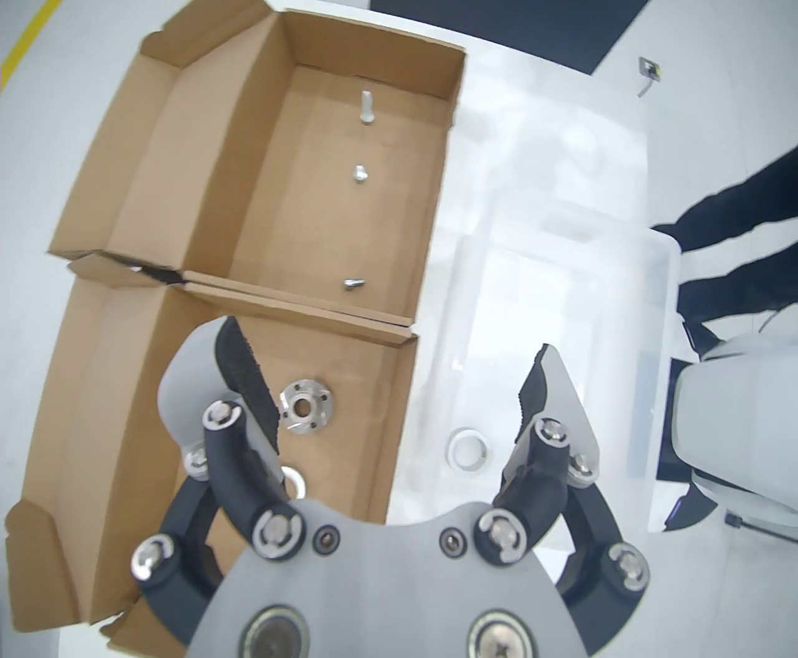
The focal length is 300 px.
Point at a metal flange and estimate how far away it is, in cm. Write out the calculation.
Position in the image: (307, 406)
Endpoints: (304, 378), (309, 433)
Apparent span = sqrt((309 - 304)**2 + (433 - 378)**2) = 55 px
Actual span ~ 5.6 cm
Depth = focal length * actual span / apparent span = 300 * 5.6 / 55 = 30.5 cm
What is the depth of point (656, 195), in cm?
123.2
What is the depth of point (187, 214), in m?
0.270
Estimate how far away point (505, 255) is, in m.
0.358
